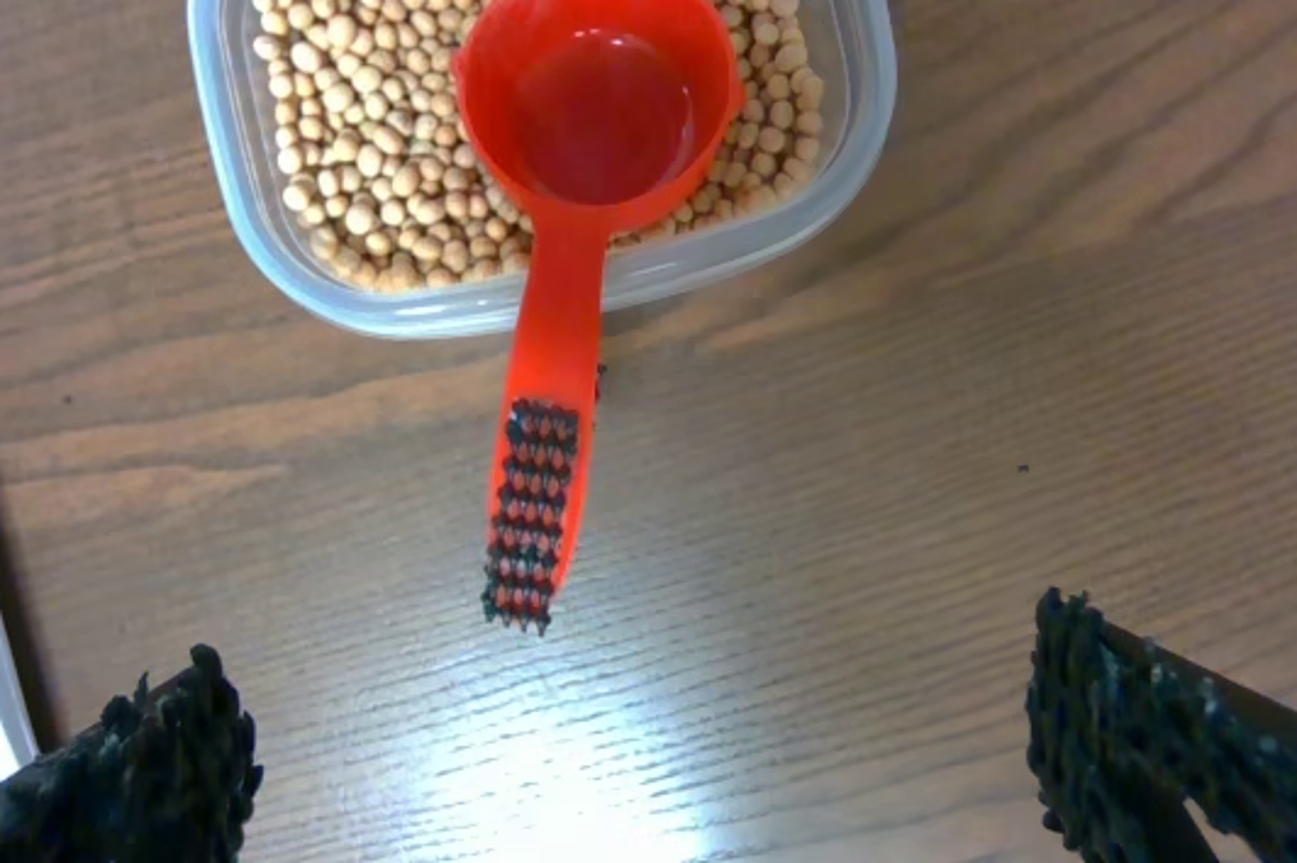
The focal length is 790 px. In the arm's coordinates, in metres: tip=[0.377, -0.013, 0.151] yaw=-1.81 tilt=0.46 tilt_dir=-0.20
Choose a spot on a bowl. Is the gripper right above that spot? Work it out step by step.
Bowl: at (657, 269)
Where the gripper would land: (622, 546)
Error right in the image ≈ 0.009 m
Error up in the image ≈ 0.074 m
Image right, in the arm's axes = (cos(yaw), sin(yaw)) = (cos(-1.81), sin(-1.81)) = (-0.237, -0.972)
Image up, in the arm's axes = (-sin(yaw), cos(yaw)) = (0.972, -0.237)
Move = error right · image right + error up · image up = 0.009 · (-0.237, -0.972) + 0.074 · (0.972, -0.237) = (0.070, -0.026) m
Target = tip + move = (0.377, -0.013) + (0.070, -0.026) = (0.447, -0.039) m
Length of the move = √(0.070² + (-0.026)²) = 0.075 m
Lined up (within 0.02 m)? 0.075 ≥ 0.02, so no
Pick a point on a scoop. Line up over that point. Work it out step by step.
Scoop: at (598, 81)
Where the gripper would land: (622, 546)
Error right in the image ≈ -0.005 m
Error up in the image ≈ 0.127 m
Image right, in the arm's axes = (cos(yaw), sin(yaw)) = (cos(-1.81), sin(-1.81)) = (-0.237, -0.972)
Image up, in the arm's axes = (-sin(yaw), cos(yaw)) = (0.972, -0.237)
Move = error right · image right + error up · image up = -0.005 · (-0.237, -0.972) + 0.127 · (0.972, -0.237) = (0.125, -0.025) m
Target = tip + move = (0.377, -0.013) + (0.125, -0.025) = (0.502, -0.038) m
Length of the move = √(0.125² + (-0.025)²) = 0.127 m
Lined up already (within 0.02 m)? 0.127 ≥ 0.02, so no
